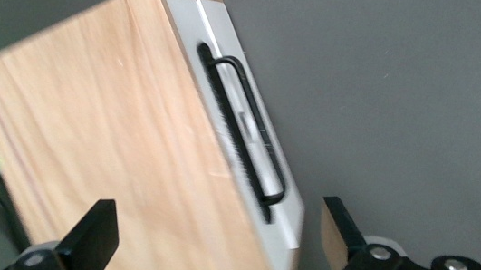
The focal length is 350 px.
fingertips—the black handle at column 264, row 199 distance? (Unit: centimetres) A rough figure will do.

Close to 22 centimeters.

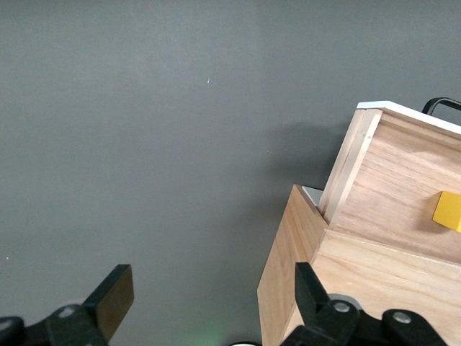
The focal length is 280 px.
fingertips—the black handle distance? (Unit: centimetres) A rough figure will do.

Close to 38 centimeters.

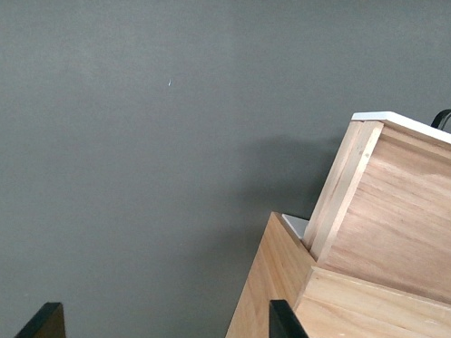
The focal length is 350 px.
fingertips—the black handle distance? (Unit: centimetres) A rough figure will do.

Close to 39 centimeters.

